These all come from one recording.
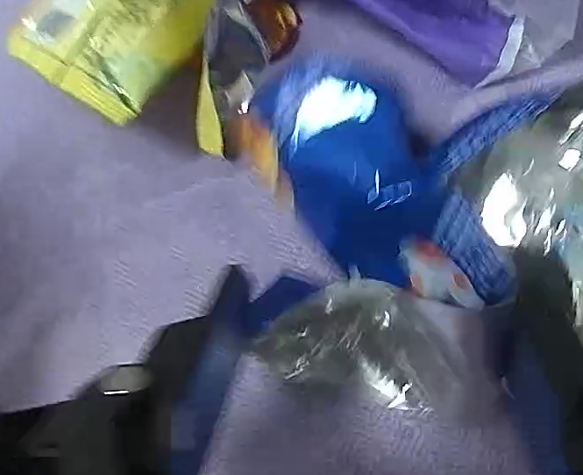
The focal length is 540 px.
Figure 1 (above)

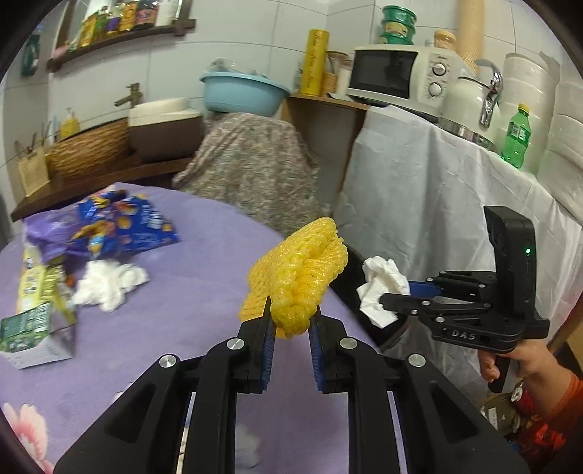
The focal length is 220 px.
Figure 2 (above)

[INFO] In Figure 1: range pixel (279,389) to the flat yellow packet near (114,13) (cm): 14.2
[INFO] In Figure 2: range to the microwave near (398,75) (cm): 51.1
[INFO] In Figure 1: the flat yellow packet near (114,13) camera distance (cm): 18.0
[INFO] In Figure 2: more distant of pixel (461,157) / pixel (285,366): pixel (461,157)
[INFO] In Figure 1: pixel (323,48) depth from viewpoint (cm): 18.1
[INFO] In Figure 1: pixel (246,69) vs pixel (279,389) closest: pixel (279,389)
